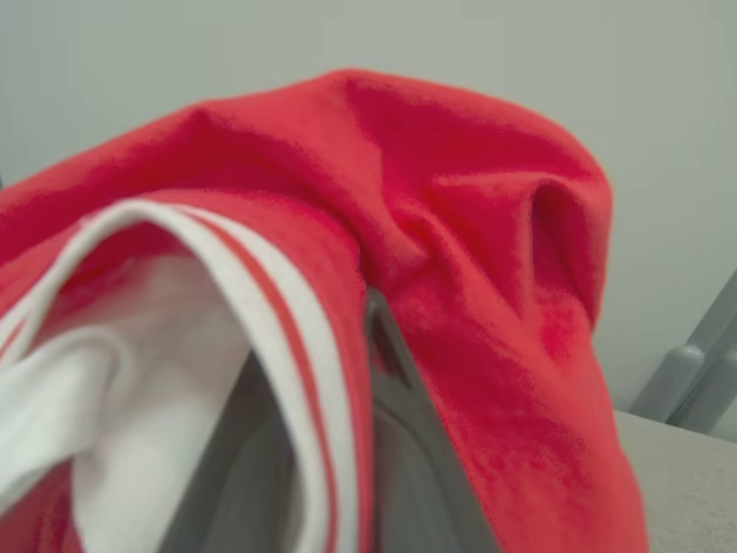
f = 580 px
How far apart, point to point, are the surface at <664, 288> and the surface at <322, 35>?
47.2 cm
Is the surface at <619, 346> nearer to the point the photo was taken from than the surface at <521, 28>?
no
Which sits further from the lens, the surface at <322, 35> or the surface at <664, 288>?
the surface at <664, 288>
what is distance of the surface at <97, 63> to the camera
65.4 cm
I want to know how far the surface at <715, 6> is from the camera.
51.3 cm
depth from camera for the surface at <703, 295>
67.7 cm
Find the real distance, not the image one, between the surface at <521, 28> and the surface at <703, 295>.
36.6 cm
